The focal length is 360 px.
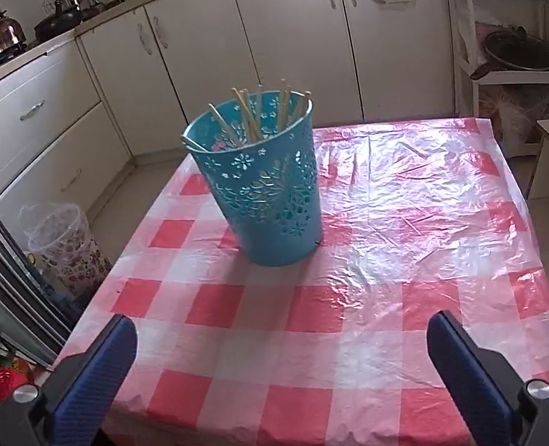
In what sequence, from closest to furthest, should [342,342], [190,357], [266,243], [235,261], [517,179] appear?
[342,342]
[190,357]
[266,243]
[235,261]
[517,179]

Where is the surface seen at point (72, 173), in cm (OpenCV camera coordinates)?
(-82.4, -19.8, 128.9)

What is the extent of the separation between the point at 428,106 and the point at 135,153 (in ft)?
4.407

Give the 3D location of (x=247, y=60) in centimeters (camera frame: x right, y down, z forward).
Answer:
(-10.4, -60.9, 124.9)

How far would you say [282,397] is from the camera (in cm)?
27.2

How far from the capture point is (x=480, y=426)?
72 millimetres

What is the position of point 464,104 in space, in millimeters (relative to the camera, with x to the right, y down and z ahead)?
(657, -412, 1072)

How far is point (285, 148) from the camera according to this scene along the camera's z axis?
30.2 cm

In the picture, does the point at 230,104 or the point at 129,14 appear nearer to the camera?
the point at 230,104

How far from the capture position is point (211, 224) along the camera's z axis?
48.3 centimetres

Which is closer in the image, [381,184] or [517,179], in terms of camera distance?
[381,184]

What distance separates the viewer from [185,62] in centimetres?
129.0

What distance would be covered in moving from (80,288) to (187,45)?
3.161 feet

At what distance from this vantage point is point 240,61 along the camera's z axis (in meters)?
1.257

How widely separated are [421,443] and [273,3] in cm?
127.4

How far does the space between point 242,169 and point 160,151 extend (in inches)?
56.72

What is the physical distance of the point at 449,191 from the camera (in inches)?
16.04

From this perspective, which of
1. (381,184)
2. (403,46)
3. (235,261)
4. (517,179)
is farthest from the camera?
(403,46)

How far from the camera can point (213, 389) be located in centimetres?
29.1

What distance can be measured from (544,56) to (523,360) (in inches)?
43.20

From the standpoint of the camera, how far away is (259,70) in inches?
50.07

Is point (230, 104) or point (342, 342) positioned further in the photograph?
point (230, 104)

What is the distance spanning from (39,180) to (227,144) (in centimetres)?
109.6
